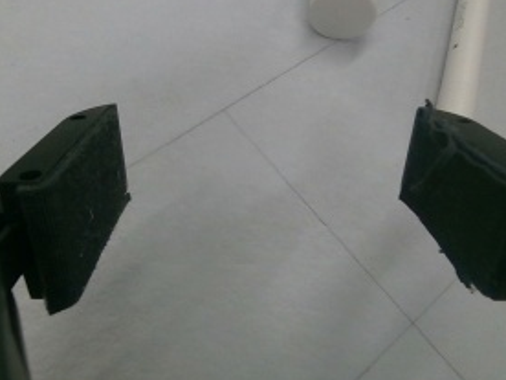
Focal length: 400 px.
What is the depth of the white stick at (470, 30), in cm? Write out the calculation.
Actual span ~ 1.2 cm
Edge pixels: (454, 28), (485, 33)
Apparent span = sqrt((485 - 454)**2 + (33 - 28)**2) = 31 px
Depth = focal length * actual span / apparent span = 400 * 1.2 / 31 = 15.5 cm
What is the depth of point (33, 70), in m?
0.148
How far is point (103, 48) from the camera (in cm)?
15.5
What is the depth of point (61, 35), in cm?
15.6
